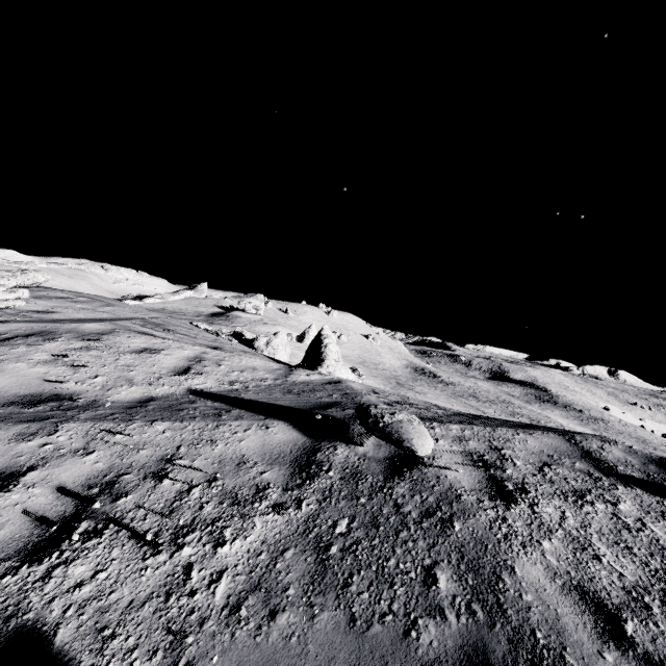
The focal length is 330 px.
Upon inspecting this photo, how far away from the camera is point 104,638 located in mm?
2133

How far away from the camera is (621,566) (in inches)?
109

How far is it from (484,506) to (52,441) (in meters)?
4.70

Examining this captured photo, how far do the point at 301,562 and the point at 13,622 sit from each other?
6.23 ft

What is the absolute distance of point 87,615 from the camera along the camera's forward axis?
2240 millimetres

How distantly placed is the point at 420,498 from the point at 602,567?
1.48 meters

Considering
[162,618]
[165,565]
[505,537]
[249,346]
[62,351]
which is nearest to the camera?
[162,618]

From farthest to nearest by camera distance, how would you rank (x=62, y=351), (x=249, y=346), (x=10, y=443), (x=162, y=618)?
1. (x=249, y=346)
2. (x=62, y=351)
3. (x=10, y=443)
4. (x=162, y=618)

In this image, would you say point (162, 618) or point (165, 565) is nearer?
point (162, 618)

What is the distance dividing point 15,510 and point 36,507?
0.15 m

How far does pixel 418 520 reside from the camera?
122 inches

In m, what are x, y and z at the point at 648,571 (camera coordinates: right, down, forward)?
(2.62, 1.98, 2.76)

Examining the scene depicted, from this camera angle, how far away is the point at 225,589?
2488 millimetres

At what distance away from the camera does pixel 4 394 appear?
15.3ft

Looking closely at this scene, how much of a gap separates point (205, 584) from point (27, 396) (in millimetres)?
4177

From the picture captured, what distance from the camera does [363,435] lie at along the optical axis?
453 centimetres

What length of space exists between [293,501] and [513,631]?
1.97 meters

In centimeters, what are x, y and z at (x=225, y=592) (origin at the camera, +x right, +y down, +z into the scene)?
(-80, 192, 247)

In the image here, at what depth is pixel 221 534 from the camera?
9.55 feet

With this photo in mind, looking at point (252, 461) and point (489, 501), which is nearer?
point (489, 501)

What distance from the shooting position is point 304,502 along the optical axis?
11.0 ft

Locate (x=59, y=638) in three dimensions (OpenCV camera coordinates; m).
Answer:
(-1.73, 1.93, 2.11)

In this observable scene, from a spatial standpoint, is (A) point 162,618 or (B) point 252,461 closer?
(A) point 162,618
